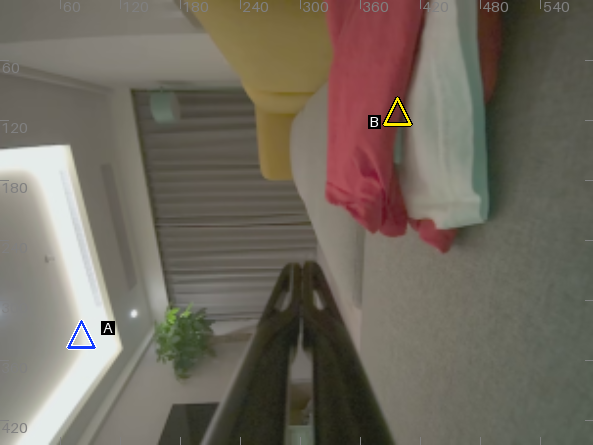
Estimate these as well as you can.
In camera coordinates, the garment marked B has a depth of 19 centimetres.
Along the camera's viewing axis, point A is 270 centimetres out.
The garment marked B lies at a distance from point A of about 342 centimetres.
